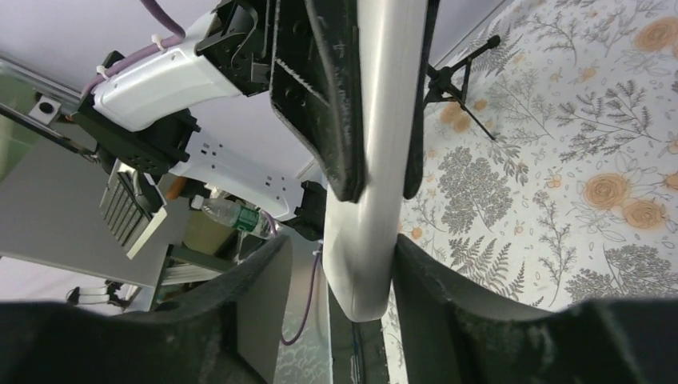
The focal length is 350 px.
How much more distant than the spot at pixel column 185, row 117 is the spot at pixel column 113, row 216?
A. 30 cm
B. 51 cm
B.
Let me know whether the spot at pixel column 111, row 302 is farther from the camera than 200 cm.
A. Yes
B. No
A.
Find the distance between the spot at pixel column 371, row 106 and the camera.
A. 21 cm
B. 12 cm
B.
